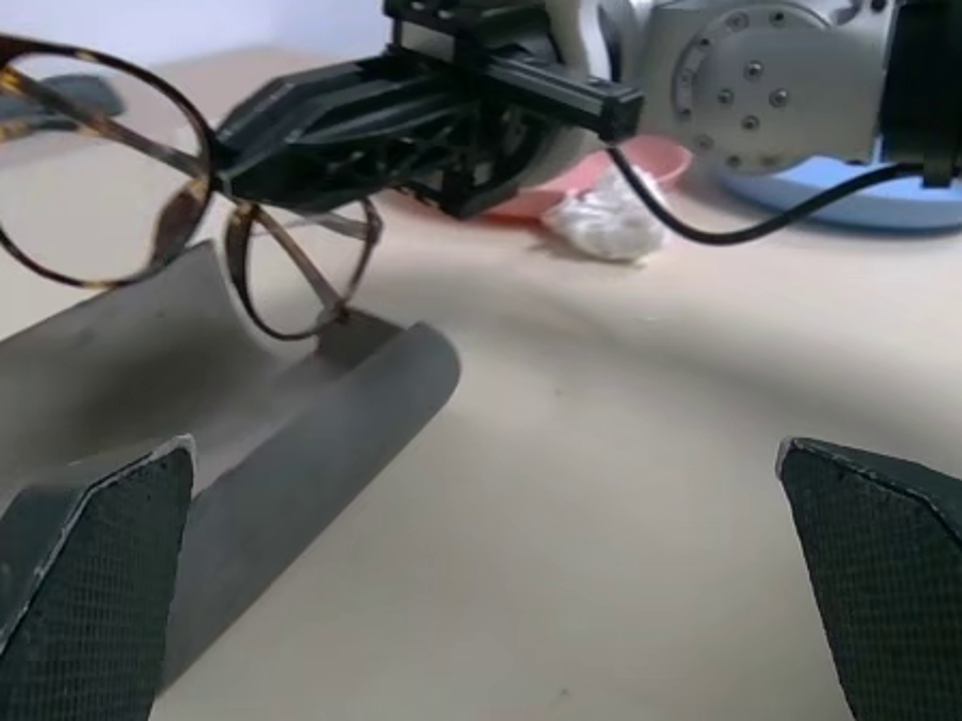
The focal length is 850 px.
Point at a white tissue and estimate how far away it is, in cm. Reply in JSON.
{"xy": [606, 224], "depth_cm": 42.5}
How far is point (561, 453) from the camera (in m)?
0.284
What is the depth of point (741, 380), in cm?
32.8
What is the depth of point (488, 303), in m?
0.384
